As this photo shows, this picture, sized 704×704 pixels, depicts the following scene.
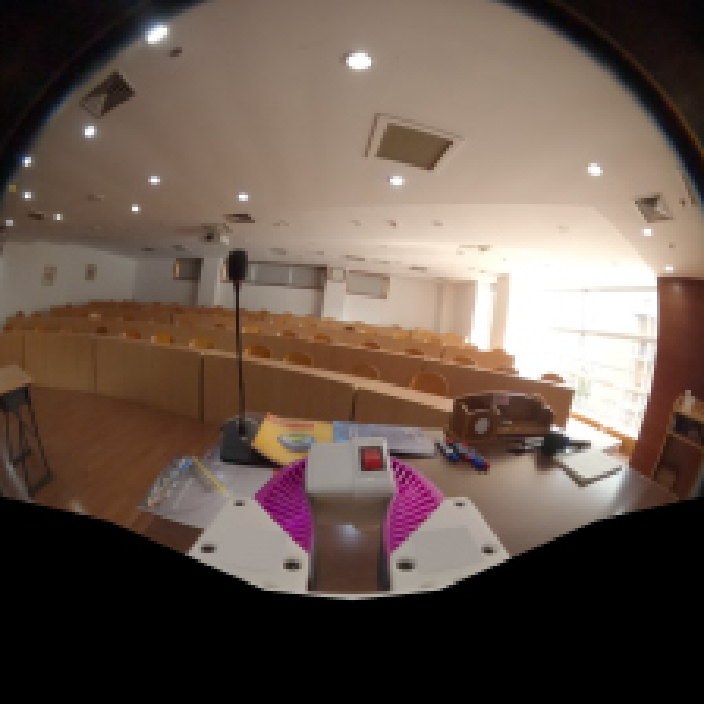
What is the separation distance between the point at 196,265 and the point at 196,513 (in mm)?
8191

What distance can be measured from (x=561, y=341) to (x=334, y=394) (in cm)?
490.1

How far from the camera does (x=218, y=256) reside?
21.502 feet

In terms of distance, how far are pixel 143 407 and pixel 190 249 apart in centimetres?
458.6

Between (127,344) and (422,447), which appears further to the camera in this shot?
(127,344)

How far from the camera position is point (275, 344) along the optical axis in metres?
3.628

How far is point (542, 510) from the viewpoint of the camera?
1.250 feet

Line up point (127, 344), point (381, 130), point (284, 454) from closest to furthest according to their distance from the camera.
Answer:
point (284, 454) < point (381, 130) < point (127, 344)

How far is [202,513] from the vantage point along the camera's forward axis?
0.326 metres

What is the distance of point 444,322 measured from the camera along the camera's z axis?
24.586ft

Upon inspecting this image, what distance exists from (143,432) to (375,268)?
20.197ft

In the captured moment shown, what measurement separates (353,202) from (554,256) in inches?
111.76

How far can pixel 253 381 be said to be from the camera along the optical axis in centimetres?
249.2

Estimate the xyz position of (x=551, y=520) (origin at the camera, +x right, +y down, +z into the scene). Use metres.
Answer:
(0.392, 0.333, 0.342)

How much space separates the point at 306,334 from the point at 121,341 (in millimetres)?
3415

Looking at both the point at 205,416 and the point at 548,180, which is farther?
the point at 205,416

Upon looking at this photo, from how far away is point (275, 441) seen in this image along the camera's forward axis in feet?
2.063

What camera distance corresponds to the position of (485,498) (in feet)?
1.523

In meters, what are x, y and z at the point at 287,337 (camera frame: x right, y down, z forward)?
(-0.870, -0.175, 3.624)

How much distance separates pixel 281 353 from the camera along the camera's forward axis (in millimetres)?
3626

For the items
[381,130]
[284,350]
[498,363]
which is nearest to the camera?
[381,130]

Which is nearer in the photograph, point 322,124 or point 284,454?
point 284,454

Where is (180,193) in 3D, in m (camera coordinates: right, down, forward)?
(-1.864, -1.711, 2.155)
